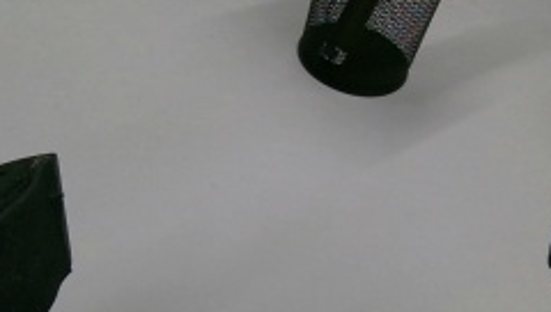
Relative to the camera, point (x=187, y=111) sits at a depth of 12 inches.
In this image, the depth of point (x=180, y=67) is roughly 13 inches.
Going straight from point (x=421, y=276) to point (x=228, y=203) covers 4 inches.
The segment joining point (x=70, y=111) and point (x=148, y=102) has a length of 2 inches.
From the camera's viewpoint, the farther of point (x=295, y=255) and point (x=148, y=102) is point (x=148, y=102).
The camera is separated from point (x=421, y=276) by 10 inches.
